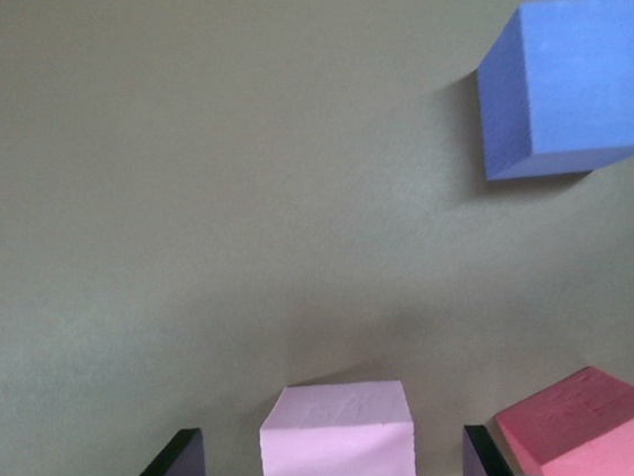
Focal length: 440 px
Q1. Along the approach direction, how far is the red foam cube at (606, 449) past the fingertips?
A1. I'd say 0.016 meters.

